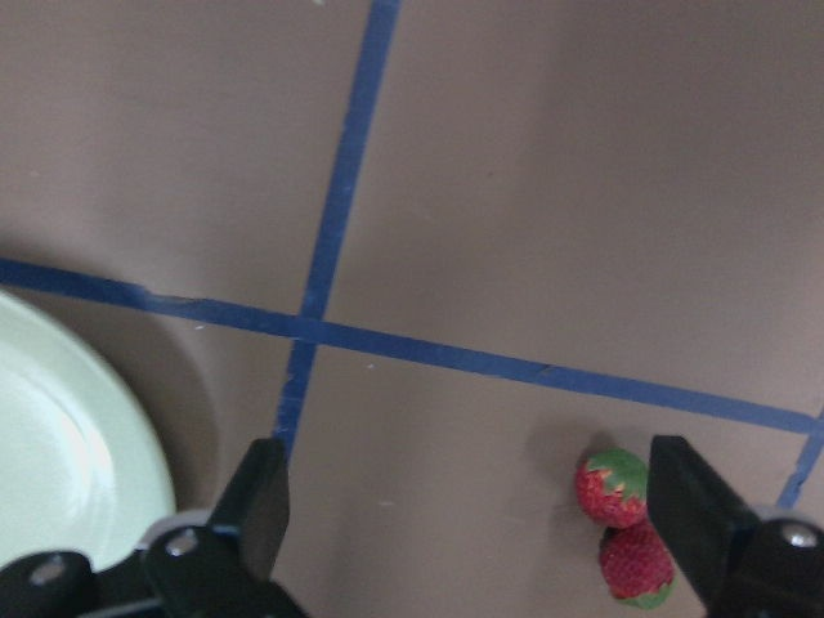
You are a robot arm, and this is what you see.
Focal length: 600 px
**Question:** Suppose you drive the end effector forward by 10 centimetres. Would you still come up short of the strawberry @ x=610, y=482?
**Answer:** No.

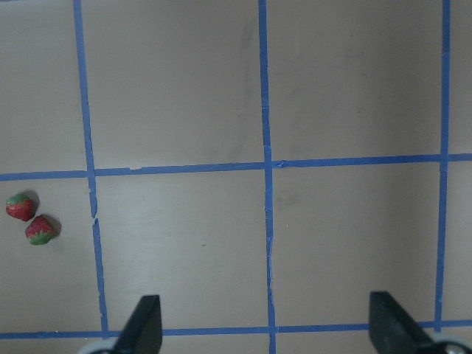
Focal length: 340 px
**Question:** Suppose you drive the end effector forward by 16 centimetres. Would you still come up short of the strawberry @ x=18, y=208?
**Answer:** Yes.

